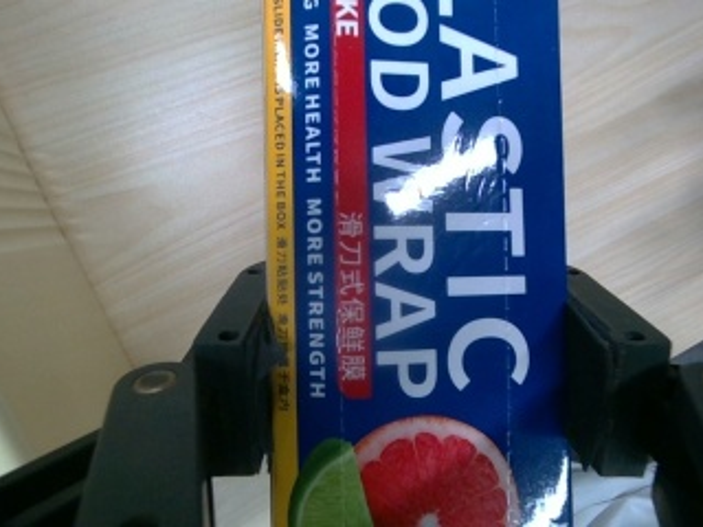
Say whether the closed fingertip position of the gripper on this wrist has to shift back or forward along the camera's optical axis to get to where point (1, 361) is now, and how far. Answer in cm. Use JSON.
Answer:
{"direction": "forward", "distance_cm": 3.3}

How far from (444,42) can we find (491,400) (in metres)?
0.065

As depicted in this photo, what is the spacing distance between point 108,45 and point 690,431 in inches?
11.31

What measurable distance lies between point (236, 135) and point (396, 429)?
0.225 metres

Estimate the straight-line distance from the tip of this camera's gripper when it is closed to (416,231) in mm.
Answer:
32

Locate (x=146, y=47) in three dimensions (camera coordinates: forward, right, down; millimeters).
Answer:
(252, -108, -114)

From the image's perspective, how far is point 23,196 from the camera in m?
0.219

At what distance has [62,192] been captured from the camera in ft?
0.827

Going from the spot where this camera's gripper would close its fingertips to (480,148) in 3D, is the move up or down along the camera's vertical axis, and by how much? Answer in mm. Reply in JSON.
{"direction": "up", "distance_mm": 29}

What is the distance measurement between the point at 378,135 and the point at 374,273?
25 mm

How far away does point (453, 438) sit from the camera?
0.082 meters

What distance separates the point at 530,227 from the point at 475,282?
1.4 cm

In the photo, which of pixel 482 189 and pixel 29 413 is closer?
pixel 482 189

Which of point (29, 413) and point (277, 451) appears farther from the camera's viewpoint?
point (29, 413)

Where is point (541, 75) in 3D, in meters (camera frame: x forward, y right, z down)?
(0.087, 0.035, -0.035)

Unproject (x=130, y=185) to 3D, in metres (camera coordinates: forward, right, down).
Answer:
(0.260, -0.119, -0.042)

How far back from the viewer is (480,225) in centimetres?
8.5

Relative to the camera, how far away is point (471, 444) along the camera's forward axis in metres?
0.082

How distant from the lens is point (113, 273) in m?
0.263

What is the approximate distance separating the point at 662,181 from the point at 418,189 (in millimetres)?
339

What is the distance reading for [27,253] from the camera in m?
0.200

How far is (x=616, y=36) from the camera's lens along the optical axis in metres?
0.318

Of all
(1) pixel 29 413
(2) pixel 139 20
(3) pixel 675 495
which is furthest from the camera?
(2) pixel 139 20

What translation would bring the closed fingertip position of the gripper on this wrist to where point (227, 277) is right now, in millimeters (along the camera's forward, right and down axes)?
(165, -84, 1)

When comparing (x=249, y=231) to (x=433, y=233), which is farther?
(x=249, y=231)

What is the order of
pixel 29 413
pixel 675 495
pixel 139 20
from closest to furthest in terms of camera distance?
pixel 675 495
pixel 29 413
pixel 139 20

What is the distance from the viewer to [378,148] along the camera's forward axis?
0.279ft
